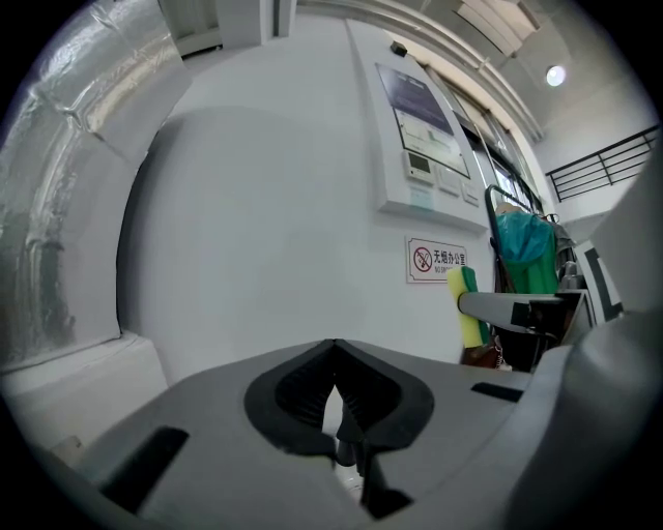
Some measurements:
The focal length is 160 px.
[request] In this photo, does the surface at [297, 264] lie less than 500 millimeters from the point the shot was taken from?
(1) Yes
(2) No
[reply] 1
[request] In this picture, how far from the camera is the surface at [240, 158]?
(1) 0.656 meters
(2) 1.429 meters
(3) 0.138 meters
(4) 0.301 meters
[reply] 4
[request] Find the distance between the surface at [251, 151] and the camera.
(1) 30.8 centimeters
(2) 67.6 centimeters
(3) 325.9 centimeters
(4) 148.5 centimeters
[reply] 1
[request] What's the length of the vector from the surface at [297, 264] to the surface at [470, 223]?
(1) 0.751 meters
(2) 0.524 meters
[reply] 2
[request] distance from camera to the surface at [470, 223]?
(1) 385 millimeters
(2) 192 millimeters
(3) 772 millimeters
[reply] 1
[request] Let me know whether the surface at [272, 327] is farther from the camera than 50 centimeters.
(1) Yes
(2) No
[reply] 2
